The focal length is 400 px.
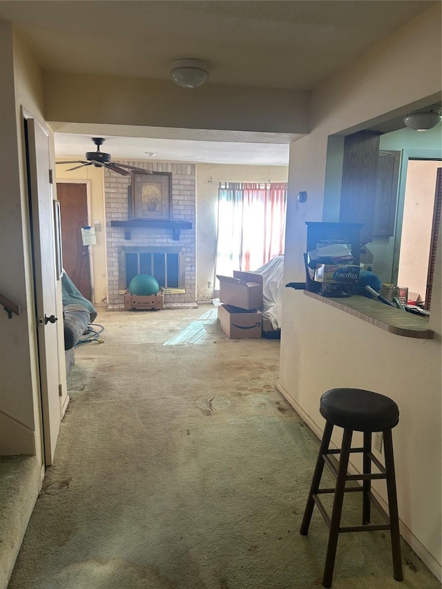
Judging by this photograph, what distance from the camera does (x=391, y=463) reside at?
5.31 feet

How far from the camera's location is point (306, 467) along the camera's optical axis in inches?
93.7

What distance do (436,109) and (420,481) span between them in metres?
2.04

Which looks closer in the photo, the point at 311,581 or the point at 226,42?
the point at 311,581

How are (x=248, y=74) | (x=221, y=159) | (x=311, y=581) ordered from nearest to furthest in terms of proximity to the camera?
1. (x=311, y=581)
2. (x=248, y=74)
3. (x=221, y=159)

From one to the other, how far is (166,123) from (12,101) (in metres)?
1.00

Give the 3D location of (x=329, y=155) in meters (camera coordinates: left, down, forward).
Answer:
(-0.69, -0.89, 2.58)

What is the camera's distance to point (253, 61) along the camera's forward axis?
7.38 feet

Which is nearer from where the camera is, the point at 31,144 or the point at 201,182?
the point at 31,144

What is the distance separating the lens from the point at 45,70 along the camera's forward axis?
2473 millimetres

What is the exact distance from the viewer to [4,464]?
200 cm

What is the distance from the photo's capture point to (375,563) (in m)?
1.71

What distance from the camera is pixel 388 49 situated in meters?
1.96

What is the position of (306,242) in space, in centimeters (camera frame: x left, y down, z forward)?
(-55, -34, 259)

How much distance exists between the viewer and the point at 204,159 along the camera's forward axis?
6.34 m

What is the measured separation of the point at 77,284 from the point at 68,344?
359cm

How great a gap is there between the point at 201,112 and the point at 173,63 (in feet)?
1.37

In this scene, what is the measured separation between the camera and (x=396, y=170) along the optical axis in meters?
3.08

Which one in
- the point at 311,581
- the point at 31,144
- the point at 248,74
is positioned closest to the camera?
the point at 311,581

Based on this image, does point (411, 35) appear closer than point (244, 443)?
Yes

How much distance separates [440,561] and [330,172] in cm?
209

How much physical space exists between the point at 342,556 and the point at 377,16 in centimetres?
234

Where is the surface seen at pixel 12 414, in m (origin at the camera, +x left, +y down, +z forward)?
(1.06, 0.61, 2.05)
